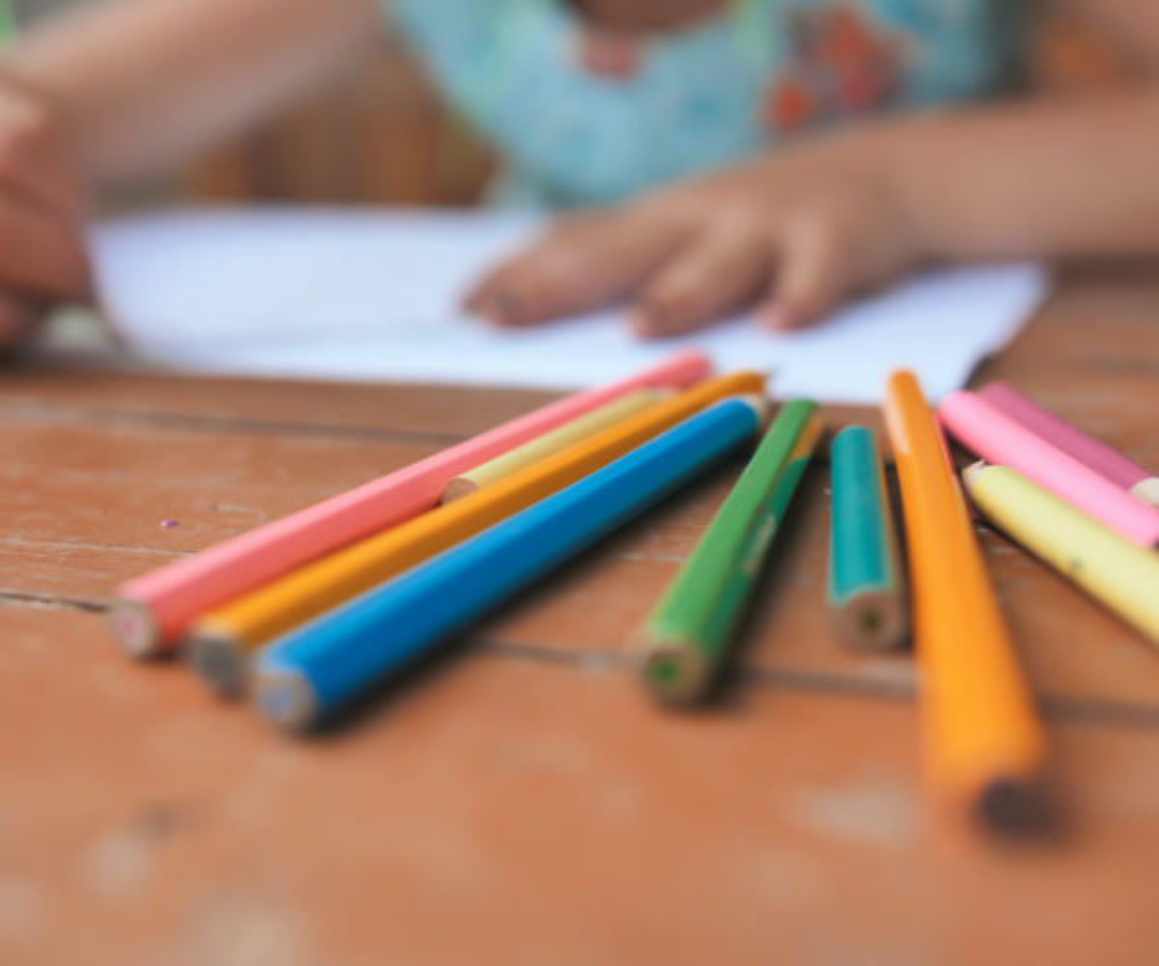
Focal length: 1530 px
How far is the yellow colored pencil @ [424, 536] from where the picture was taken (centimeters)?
23.9
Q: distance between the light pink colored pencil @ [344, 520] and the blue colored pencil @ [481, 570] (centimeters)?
3.3
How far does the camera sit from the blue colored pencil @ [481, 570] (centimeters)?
23.0
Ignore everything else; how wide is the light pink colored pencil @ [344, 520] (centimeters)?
0.7
